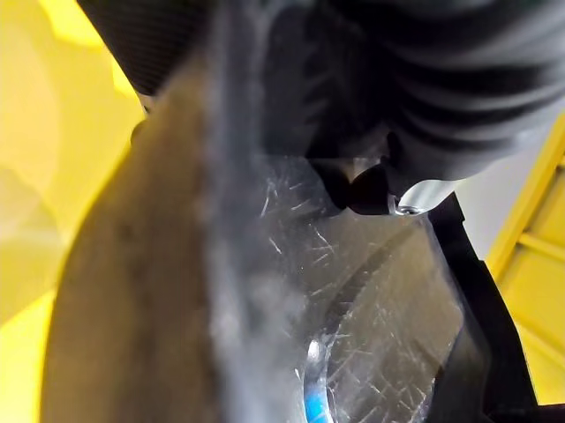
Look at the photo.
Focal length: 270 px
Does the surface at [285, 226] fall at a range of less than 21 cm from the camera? yes
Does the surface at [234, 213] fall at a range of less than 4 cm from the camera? no
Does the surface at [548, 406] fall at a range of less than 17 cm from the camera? yes
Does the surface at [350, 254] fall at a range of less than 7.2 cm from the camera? no
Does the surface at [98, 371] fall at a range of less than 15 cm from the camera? yes
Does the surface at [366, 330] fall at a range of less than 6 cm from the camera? no
